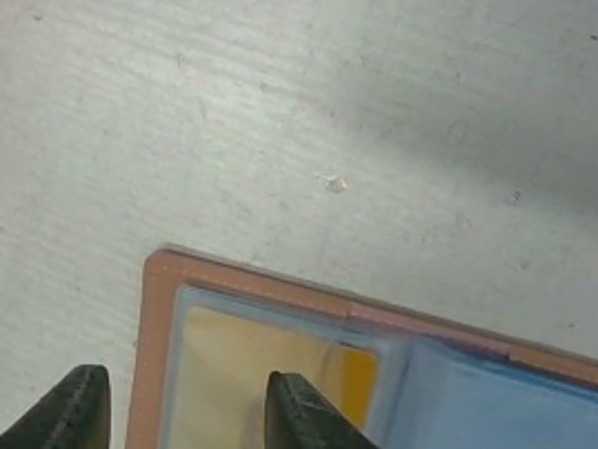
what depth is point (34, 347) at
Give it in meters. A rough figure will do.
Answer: 0.27 meters
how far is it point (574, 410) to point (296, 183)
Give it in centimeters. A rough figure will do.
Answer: 9 centimeters
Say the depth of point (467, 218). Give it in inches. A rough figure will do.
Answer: 9 inches
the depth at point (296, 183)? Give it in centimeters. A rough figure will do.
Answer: 23 centimeters
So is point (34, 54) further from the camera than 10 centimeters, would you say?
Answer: yes
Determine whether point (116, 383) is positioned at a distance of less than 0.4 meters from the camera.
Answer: yes
